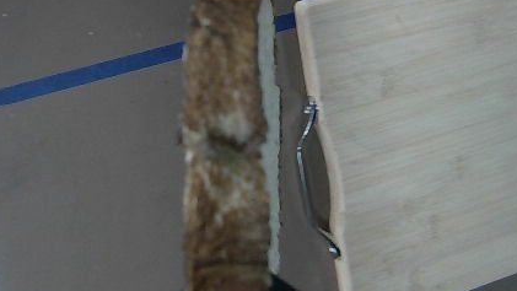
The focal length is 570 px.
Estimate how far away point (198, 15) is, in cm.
12.1
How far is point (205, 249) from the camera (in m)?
0.108
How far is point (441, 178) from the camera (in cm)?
39.0
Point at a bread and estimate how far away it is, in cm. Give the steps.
Location: (231, 109)
Opposite edges: (187, 179), (275, 179)
Span in the image = 275 - 187 = 88 px
Real span ≈ 1.8 cm
Distance from the camera = focal length × real span / span in the image = 570 × 1.8 / 88 = 11.7 cm
